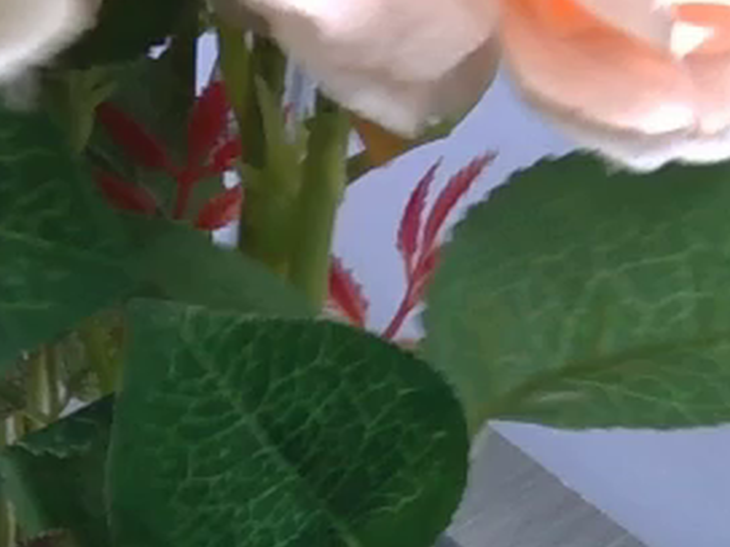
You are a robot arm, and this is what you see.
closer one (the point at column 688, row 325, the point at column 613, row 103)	The point at column 613, row 103
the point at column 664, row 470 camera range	63.8 centimeters
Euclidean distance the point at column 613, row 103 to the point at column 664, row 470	58.3 centimeters
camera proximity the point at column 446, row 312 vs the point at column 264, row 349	The point at column 264, row 349
